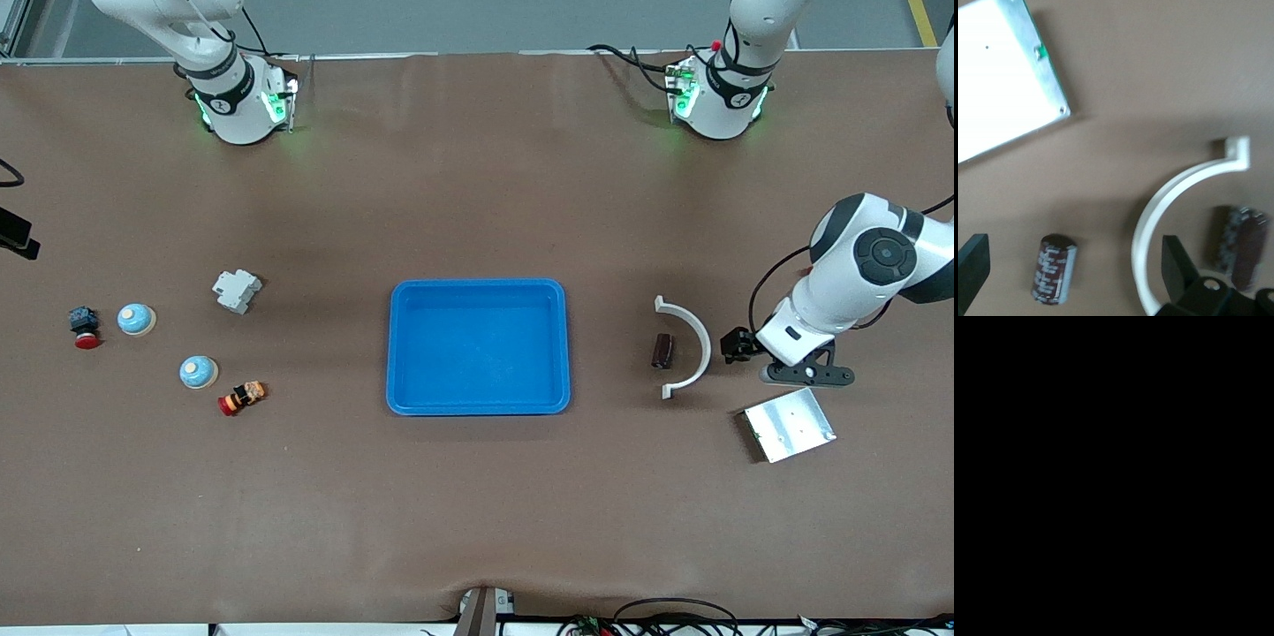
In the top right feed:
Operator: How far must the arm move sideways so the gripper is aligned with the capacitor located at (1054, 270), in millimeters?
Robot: 21 millimeters left
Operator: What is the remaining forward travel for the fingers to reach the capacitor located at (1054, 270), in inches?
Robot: 2.4 inches
